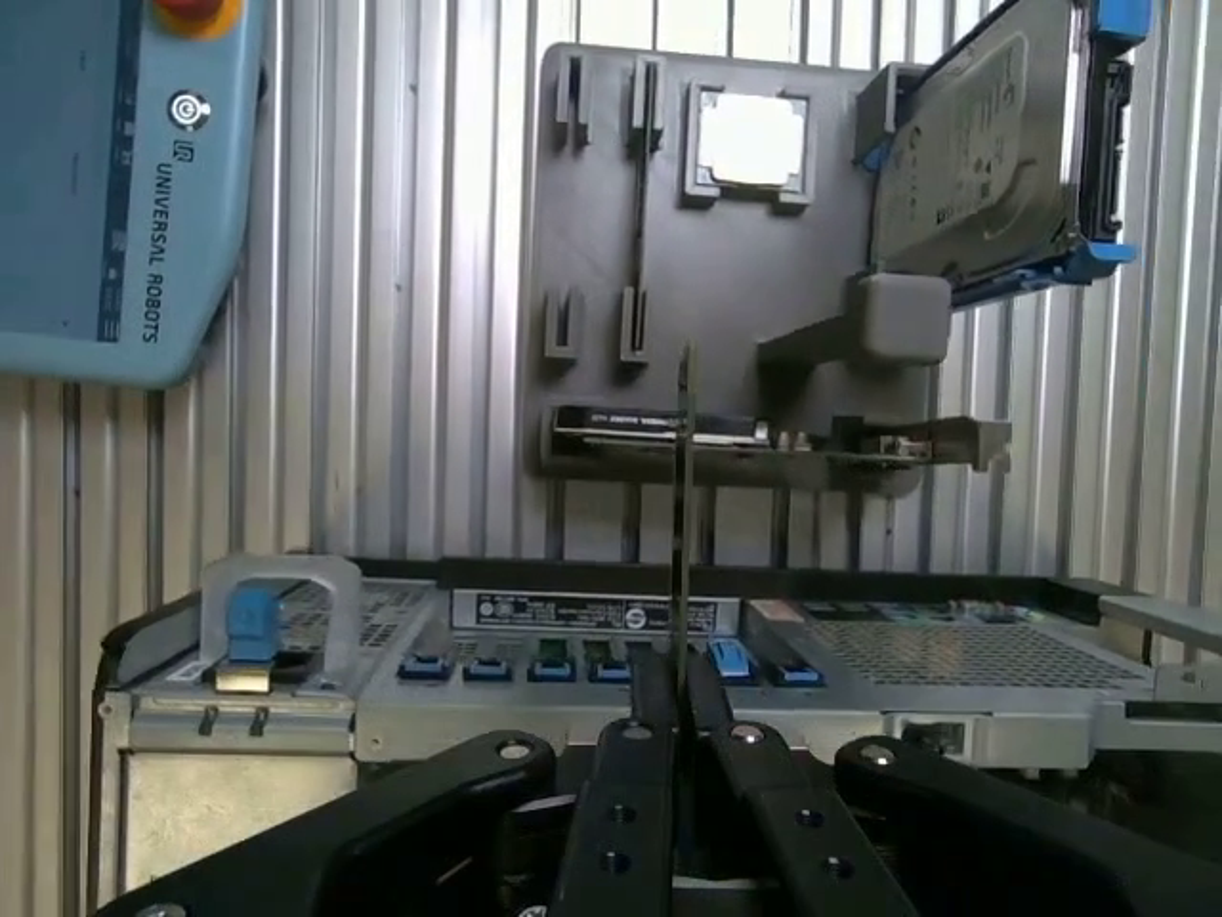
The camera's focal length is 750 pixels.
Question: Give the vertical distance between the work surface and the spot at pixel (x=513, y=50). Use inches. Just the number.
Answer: 0.0

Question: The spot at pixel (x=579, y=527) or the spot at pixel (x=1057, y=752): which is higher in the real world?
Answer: spot at pixel (x=1057, y=752)

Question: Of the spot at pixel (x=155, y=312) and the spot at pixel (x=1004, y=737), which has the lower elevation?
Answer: spot at pixel (x=155, y=312)

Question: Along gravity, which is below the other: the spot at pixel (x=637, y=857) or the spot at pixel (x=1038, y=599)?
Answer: spot at pixel (x=1038, y=599)

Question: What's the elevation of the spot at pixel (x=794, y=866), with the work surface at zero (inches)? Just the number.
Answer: 12.5

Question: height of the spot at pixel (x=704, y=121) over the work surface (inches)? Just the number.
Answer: 1.0

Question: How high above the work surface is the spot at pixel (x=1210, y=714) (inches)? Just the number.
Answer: 6.1

